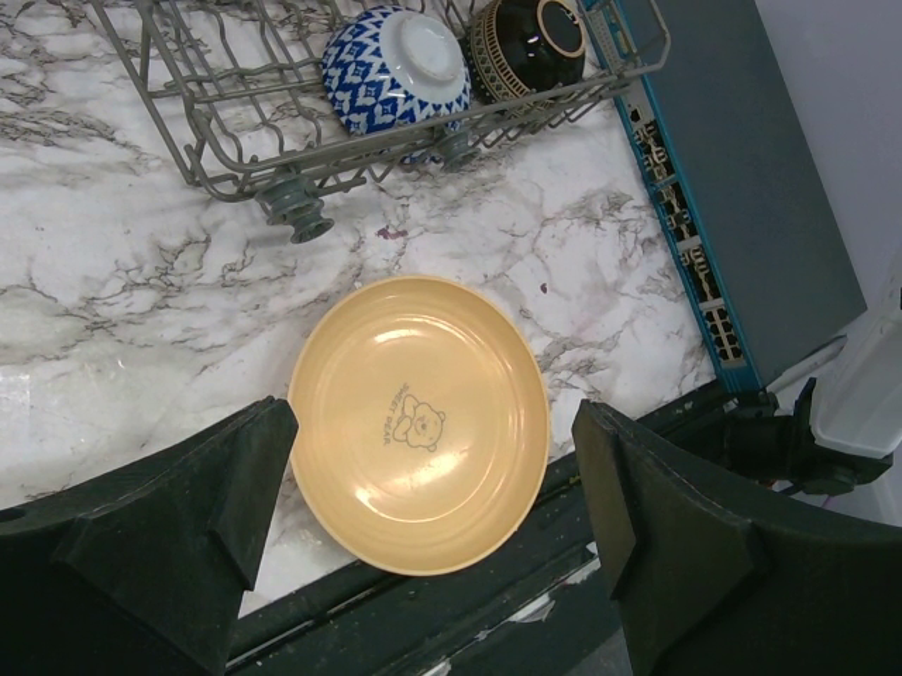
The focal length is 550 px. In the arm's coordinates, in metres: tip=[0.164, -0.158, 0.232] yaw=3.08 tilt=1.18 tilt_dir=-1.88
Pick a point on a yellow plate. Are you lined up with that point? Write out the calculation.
Yellow plate: pixel (417, 397)
Spot straight below the gripper: (257, 451)
Offset right in the picture ≈ 0.107 m
Offset up in the picture ≈ 0.041 m
Picture right, in the arm's axes = (cos(yaw), sin(yaw)) = (cos(3.08), sin(3.08)) = (-0.998, 0.062)
Picture up, in the arm's axes = (-sin(yaw), cos(yaw)) = (-0.062, -0.998)
Move = offset right * picture right + offset up * picture up = 0.107 * (-0.998, 0.062) + 0.041 * (-0.062, -0.998) = (-0.109, -0.034) m
New position = tip + move = (0.164, -0.158) + (-0.109, -0.034) = (0.055, -0.192) m
Length of the move = sqrt((-0.109)^2 + (-0.034)^2) = 0.114 m
Lined up (within 0.02 m)? 0.114 >= 0.02, so no
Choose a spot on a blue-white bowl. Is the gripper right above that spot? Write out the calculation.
Blue-white bowl: pixel (392, 66)
Spot straight below the gripper: (257, 451)
Offset right in the picture ≈ 0.054 m
Offset up in the picture ≈ 0.253 m
Picture right, in the arm's axes = (cos(yaw), sin(yaw)) = (cos(3.08), sin(3.08)) = (-0.998, 0.062)
Picture up, in the arm's axes = (-sin(yaw), cos(yaw)) = (-0.062, -0.998)
Move = offset right * picture right + offset up * picture up = 0.054 * (-0.998, 0.062) + 0.253 * (-0.062, -0.998) = (-0.070, -0.249) m
New position = tip + move = (0.164, -0.158) + (-0.070, -0.249) = (0.094, -0.407) m
Length of the move = sqrt((-0.070)^2 + (-0.249)^2) = 0.259 m
Lined up (within 0.02 m)? 0.259 >= 0.02, so no
